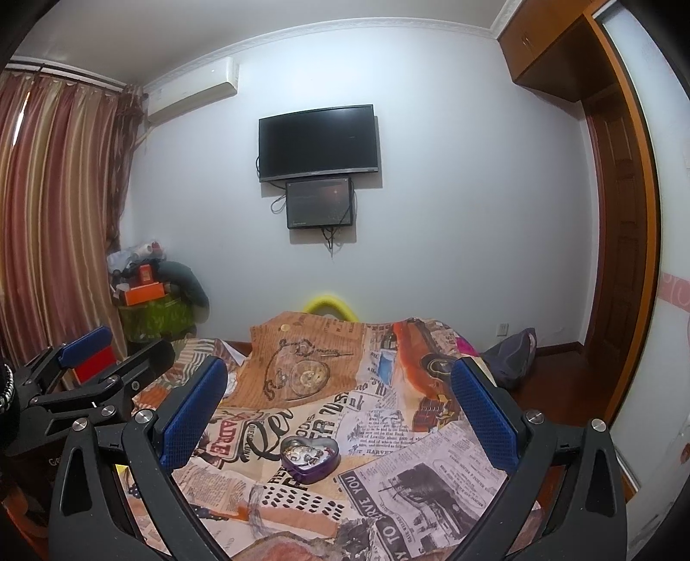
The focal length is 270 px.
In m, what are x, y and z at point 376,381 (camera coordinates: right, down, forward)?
(0.109, 0.260, 0.679)

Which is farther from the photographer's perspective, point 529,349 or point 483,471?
point 529,349

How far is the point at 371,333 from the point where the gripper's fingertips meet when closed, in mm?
919

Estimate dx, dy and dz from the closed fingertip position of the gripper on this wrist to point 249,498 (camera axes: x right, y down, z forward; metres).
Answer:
(-0.131, 0.283, 0.159)

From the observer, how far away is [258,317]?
5.938 feet

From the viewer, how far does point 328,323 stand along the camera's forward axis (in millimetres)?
1043

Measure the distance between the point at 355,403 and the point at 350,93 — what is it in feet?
5.613

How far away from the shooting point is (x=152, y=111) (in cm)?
143.9

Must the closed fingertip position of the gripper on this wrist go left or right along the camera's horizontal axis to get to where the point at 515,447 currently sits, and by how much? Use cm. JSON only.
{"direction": "right", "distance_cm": 5.3}

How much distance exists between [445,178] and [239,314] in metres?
1.667

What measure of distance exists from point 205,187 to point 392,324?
157.0 centimetres

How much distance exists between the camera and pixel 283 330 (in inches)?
35.50

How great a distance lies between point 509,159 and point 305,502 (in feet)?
6.395

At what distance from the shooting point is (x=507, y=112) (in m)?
1.248

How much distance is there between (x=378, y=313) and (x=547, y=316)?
4.306ft

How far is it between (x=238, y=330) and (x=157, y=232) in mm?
1053

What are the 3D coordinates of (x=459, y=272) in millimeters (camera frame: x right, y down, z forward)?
(779, -77, 1559)

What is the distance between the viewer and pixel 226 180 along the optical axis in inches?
64.07

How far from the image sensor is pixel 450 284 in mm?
1585

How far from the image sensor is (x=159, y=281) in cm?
147.2

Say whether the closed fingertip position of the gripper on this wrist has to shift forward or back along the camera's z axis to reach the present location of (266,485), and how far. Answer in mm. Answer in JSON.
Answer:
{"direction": "forward", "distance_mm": 196}

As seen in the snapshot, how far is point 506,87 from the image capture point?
1193mm

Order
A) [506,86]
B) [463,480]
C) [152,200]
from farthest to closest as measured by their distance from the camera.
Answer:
1. [152,200]
2. [506,86]
3. [463,480]

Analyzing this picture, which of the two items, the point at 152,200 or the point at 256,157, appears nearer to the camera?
the point at 256,157

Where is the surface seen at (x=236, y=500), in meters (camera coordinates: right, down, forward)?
(-0.148, 0.319, 0.276)

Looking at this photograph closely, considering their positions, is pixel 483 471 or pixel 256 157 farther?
pixel 256 157

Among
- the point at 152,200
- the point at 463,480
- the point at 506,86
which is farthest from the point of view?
the point at 152,200
